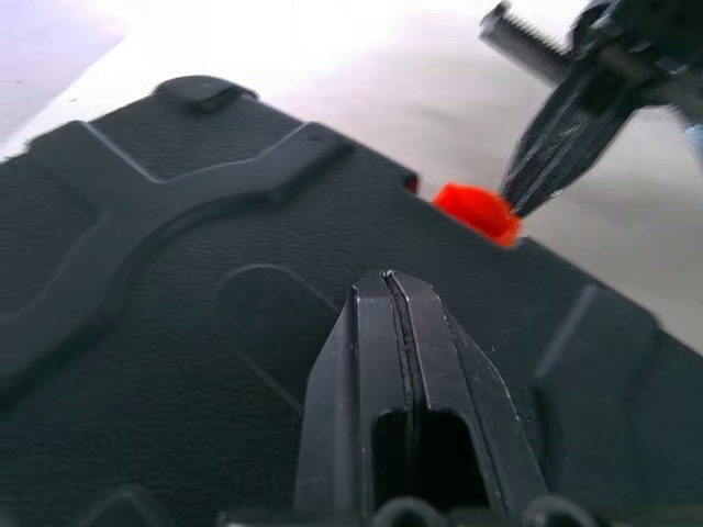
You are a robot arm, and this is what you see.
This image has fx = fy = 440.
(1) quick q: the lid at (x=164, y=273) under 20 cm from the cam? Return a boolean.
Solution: true
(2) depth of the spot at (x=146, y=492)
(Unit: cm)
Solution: around 7.4 cm
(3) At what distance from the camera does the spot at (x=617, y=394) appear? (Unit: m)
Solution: around 0.093 m
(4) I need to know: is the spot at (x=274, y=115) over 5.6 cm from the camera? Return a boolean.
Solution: true
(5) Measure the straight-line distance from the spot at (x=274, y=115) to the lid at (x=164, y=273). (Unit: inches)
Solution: around 2.4 in
